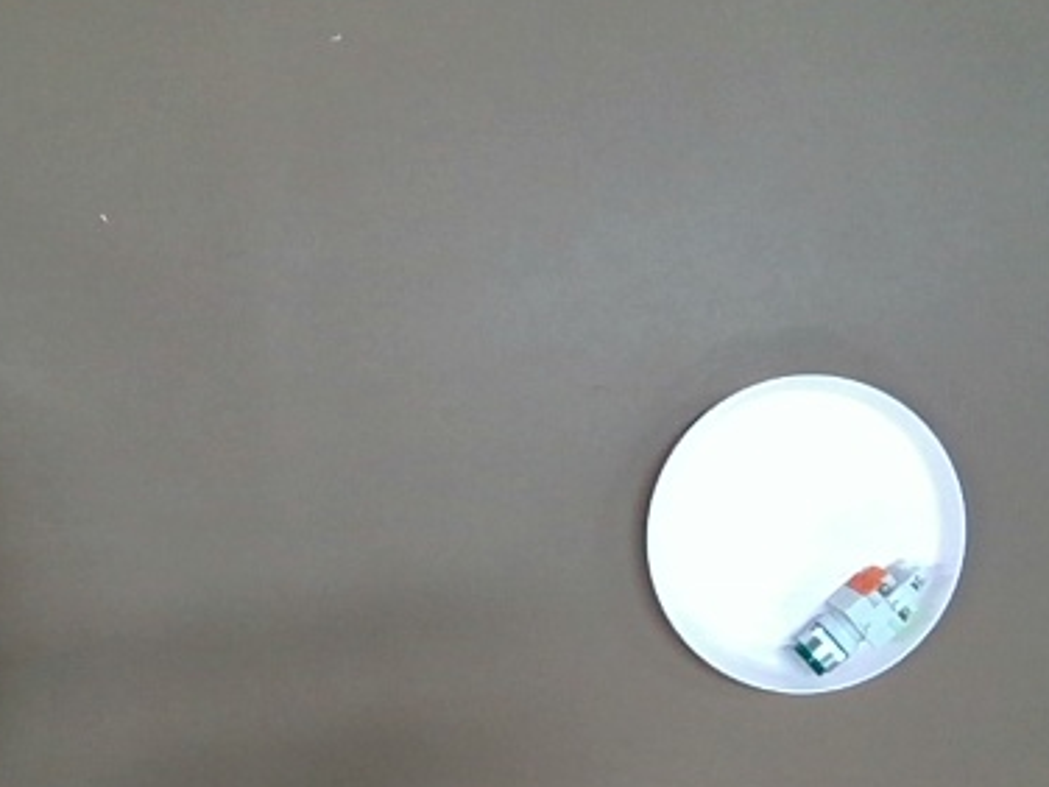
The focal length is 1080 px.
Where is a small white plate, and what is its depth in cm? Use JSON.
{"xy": [807, 481], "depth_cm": 62.8}
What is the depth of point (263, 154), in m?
0.614
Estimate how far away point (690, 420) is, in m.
0.631
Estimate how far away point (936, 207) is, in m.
0.617
